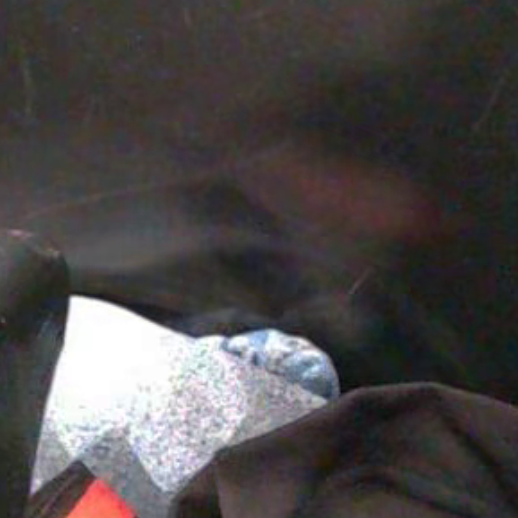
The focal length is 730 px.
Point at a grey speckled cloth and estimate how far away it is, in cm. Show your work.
Position in the image: (147, 400)
Edges: (135, 509), (203, 339)
Span in pixels = √((203 − 135)² + (509 − 339)²) = 183 px
Real span ≈ 5.0 cm
Distance from the camera = focal length × real span / span in pixels = 730 × 5.0 / 183 = 19.9 cm
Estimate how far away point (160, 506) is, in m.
0.194
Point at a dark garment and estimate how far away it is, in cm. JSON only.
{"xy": [413, 508], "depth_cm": 16.6}
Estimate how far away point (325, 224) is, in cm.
19.1
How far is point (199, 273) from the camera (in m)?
0.215
